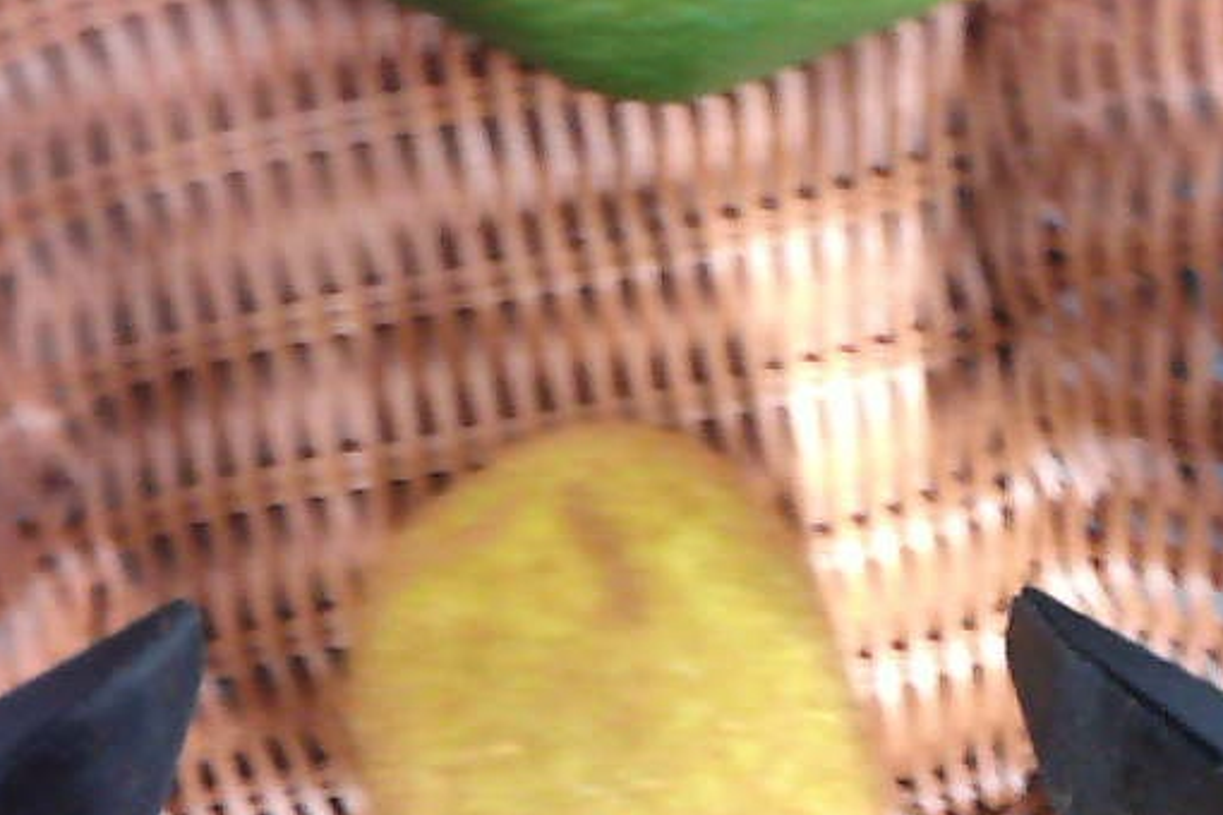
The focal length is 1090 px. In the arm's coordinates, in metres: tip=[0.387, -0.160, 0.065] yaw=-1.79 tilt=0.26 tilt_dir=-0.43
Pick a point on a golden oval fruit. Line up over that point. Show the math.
Golden oval fruit: pixel (617, 696)
Where the gripper would land: (619, 625)
Error right in the picture ≈ -0.002 m
Error up in the picture ≈ -0.001 m
Picture right, in the arm's axes = (cos(yaw), sin(yaw)) = (cos(-1.79), sin(-1.79)) = (-0.217, -0.976)
Picture up, in the arm's axes = (-sin(yaw), cos(yaw)) = (0.976, -0.217)
Move = error right * picture right + error up * picture up = -0.002 * (-0.217, -0.976) + (-0.001) * (0.976, -0.217) = (-0.001, 0.002) m
Target = tip + move = (0.387, -0.160) + (-0.001, 0.002) = (0.386, -0.158) m
Length of the move = sqrt((-0.001)^2 + 0.002^2) = 0.002 m
Lined up already (within 0.02 m)? 0.002 < 0.02, so yes
